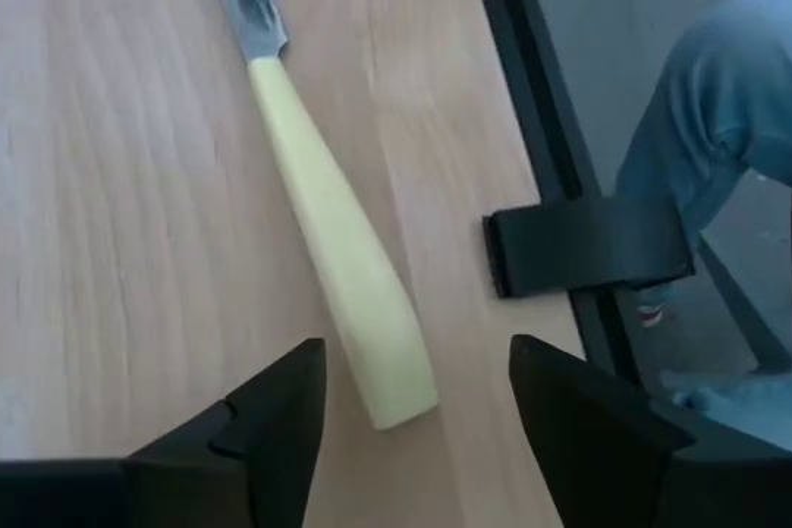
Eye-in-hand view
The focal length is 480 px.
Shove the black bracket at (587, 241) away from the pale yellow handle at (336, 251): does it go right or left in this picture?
right

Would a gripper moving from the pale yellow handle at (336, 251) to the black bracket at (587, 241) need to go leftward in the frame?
no

